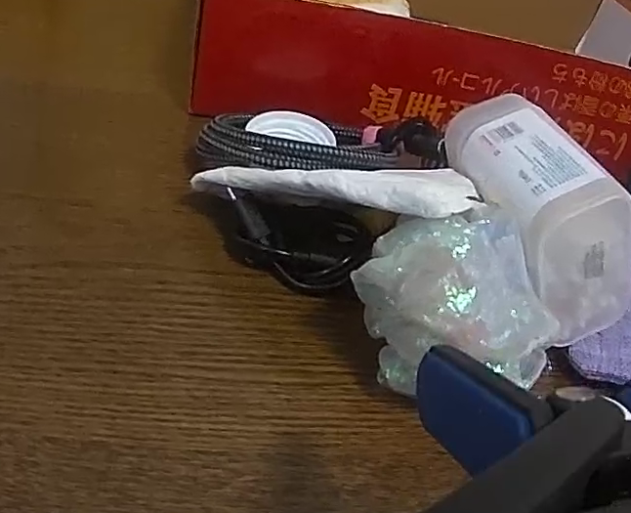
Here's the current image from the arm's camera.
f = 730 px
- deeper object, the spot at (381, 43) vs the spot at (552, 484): the spot at (381, 43)
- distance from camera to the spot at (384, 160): 299 mm
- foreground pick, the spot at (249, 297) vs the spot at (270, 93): the spot at (249, 297)
